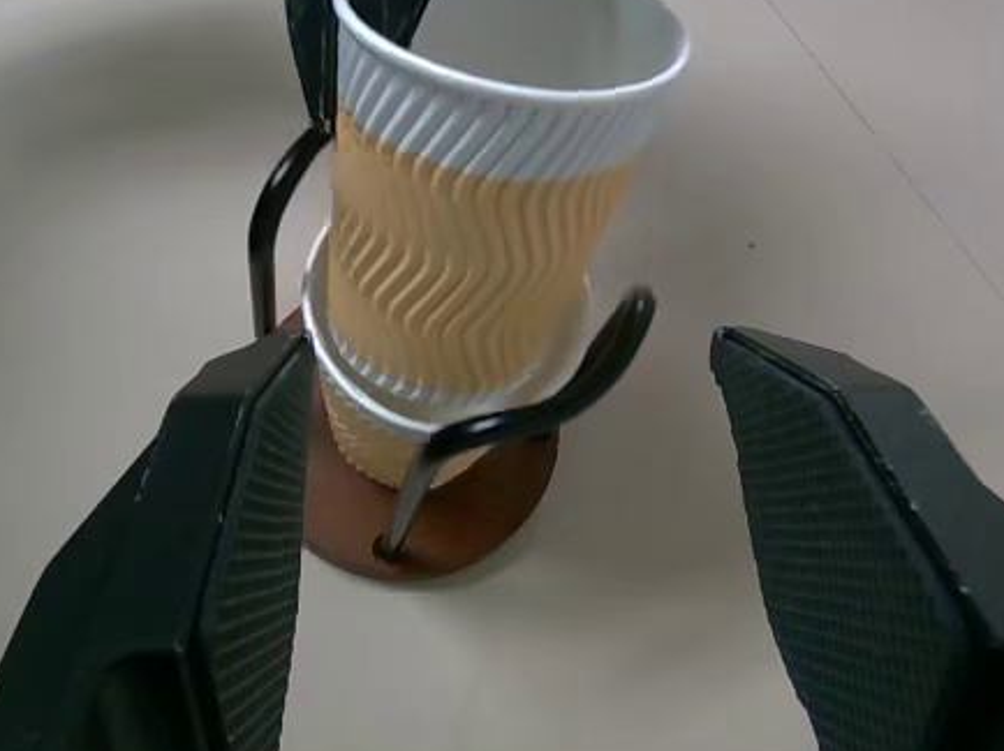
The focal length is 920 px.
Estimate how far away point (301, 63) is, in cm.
17.8
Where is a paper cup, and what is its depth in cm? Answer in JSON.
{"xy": [489, 142], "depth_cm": 15.1}
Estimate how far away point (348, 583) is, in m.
0.281
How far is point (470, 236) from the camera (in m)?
0.167
